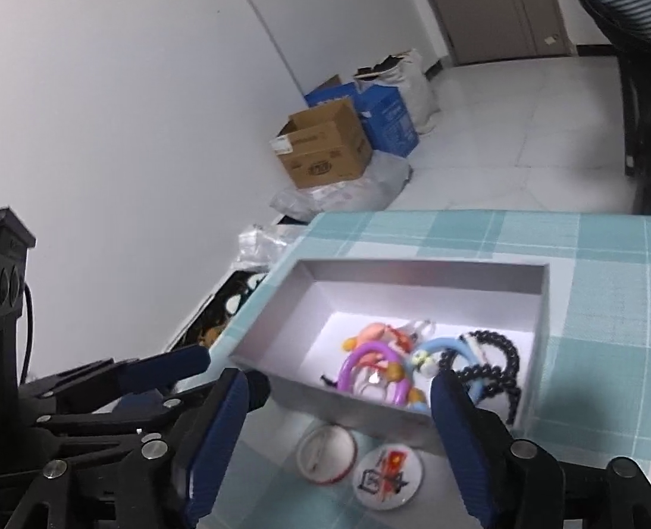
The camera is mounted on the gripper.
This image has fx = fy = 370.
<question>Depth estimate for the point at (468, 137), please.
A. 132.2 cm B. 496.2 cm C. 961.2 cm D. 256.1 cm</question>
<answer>A.</answer>
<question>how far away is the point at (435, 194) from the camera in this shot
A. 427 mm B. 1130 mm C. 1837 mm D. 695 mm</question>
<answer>B.</answer>
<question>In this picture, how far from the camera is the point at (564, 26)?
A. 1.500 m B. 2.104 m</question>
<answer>A.</answer>
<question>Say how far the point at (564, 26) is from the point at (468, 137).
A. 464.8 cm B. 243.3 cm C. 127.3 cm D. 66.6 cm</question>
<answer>C.</answer>
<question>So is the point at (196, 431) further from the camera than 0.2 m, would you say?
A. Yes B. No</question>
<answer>B.</answer>
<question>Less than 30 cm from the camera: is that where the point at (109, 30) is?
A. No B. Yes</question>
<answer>A.</answer>
